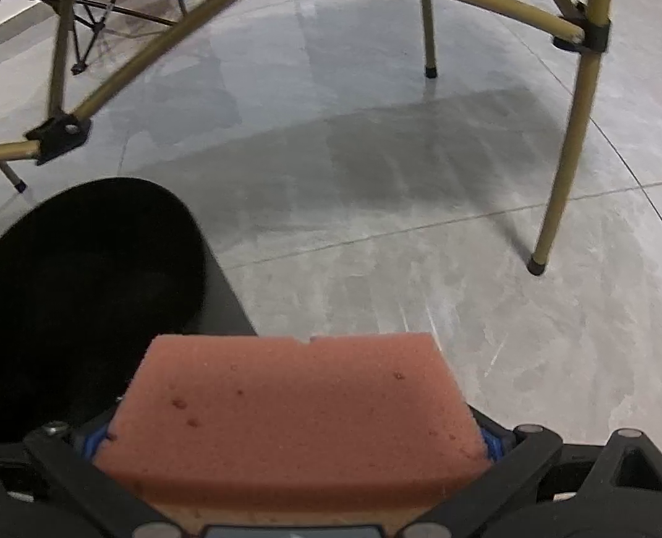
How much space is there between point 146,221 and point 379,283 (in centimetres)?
29.3

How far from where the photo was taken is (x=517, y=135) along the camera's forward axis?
0.641 m

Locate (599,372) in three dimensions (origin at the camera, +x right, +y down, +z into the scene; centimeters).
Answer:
(29.6, 10.8, 43.1)

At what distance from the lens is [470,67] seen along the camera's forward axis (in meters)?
0.754

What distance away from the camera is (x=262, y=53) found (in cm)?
87.2

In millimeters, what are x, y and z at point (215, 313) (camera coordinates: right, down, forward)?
(-58, 22, 226)

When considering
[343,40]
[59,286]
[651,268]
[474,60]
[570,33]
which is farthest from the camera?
[343,40]

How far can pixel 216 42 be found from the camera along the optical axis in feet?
3.086

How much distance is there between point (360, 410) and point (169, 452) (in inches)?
1.80

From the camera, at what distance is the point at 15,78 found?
114.9 centimetres

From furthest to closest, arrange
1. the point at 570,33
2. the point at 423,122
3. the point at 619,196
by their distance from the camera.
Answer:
the point at 423,122 → the point at 619,196 → the point at 570,33

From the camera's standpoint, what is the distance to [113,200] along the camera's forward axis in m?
0.301

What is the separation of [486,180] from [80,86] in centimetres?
97.6

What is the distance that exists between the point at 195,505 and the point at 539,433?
0.073 metres

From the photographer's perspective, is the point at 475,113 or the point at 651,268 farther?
the point at 475,113

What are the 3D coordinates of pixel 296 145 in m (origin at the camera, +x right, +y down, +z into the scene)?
(-0.051, -0.189, 0.685)

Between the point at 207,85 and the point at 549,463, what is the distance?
901mm

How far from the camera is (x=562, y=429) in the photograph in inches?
15.97

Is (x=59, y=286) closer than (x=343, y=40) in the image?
Yes

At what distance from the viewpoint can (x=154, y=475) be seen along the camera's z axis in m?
0.083

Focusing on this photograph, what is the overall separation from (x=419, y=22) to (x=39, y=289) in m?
0.883

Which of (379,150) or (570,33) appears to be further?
(379,150)

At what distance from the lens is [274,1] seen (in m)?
1.032
